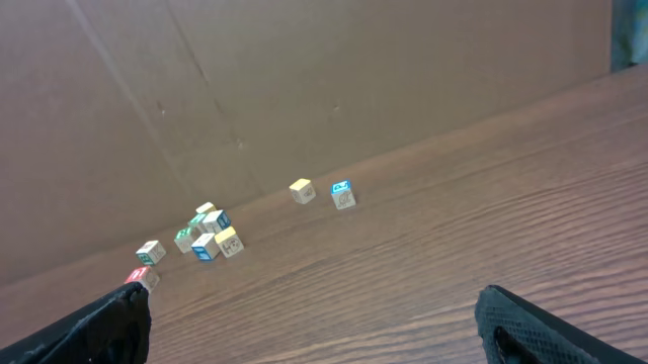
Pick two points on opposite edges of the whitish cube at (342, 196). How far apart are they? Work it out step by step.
Real span ≈ 3.8 cm
Endpoints: (339, 182), (345, 207)
Apparent span = sqrt((345 - 339)^2 + (207 - 182)^2) = 26 px
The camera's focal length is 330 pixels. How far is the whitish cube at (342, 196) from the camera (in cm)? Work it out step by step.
Distance from the camera = focal length * real span / apparent span = 330 * 3.8 / 26 = 48.2 cm
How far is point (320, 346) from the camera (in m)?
0.300
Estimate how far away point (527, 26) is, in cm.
53.0
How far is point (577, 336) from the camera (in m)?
0.064
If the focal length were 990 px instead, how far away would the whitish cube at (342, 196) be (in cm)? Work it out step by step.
Distance from the camera = focal length * real span / apparent span = 990 * 3.8 / 26 = 144.7 cm
